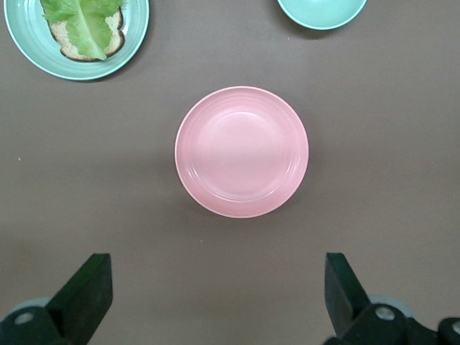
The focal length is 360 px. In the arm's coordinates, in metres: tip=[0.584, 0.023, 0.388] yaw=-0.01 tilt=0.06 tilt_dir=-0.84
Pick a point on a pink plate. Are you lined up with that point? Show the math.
Pink plate: at (242, 141)
Where the gripper would land: (225, 132)
Offset right in the image ≈ 0.026 m
Offset up in the image ≈ -0.016 m
Image right, in the arm's axes = (cos(yaw), sin(yaw)) = (cos(-0.01), sin(-0.01)) = (1.000, -0.010)
Image up, in the arm's axes = (-sin(yaw), cos(yaw)) = (0.010, 1.000)
Move = offset right × image right + offset up × image up = 0.026 × (1.000, -0.010) + (-0.016) × (0.010, 1.000) = (0.026, -0.016) m
New position = tip + move = (0.584, 0.023) + (0.026, -0.016) = (0.610, 0.007) m
Length of the move = √(0.026² + (-0.016)²) = 0.031 m
Lined up (within 0.02 m)? 0.031 ≥ 0.02, so no
